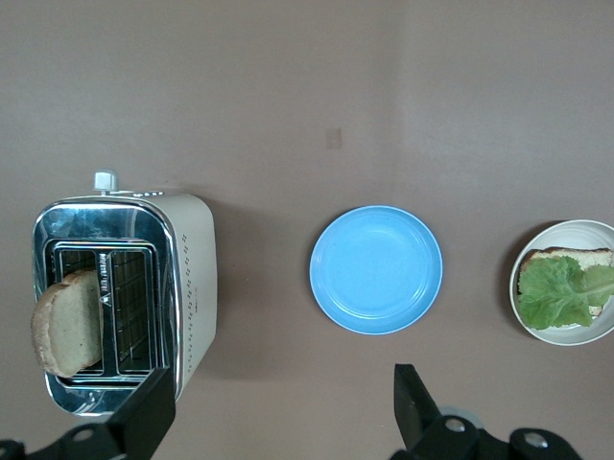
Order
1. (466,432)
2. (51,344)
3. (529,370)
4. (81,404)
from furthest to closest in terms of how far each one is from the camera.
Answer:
(529,370), (81,404), (51,344), (466,432)

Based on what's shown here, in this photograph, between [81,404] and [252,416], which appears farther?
[252,416]

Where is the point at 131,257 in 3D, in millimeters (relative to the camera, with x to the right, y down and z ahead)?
(-207, 27, 430)

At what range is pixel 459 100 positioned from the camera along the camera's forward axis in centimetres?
54.1

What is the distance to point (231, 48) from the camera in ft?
1.732

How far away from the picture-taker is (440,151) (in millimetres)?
552

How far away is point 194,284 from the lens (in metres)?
0.445

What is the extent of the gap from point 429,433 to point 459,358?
0.559m

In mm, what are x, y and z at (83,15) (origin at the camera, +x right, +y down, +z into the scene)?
(-319, -308, 520)

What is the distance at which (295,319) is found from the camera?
0.587 metres

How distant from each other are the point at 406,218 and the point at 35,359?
629 millimetres

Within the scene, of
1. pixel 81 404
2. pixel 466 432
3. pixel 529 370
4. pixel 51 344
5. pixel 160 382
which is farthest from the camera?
pixel 529 370

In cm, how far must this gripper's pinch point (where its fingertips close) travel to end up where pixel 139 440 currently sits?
6.4

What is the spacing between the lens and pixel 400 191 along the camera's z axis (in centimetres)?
56.0

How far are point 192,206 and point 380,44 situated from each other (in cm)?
35.0

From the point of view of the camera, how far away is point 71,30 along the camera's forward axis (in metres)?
0.522

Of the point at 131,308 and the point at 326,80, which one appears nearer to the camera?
the point at 131,308

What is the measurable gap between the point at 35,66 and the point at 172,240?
0.379 meters

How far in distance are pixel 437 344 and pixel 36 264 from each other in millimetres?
555

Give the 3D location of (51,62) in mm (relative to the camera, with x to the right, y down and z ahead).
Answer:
(-371, -246, 528)

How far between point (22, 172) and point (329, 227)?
0.465 meters

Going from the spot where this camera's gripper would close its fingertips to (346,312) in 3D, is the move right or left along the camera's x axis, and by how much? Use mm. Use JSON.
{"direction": "right", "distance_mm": 67}

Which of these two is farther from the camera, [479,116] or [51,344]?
[479,116]

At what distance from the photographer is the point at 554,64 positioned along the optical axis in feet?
1.755

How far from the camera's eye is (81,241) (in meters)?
0.382

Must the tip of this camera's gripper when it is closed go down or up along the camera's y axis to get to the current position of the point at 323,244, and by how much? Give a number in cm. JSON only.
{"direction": "up", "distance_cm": 4.6}

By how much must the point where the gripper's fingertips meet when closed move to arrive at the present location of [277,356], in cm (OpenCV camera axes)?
(-4.2, 13.4, 43.2)
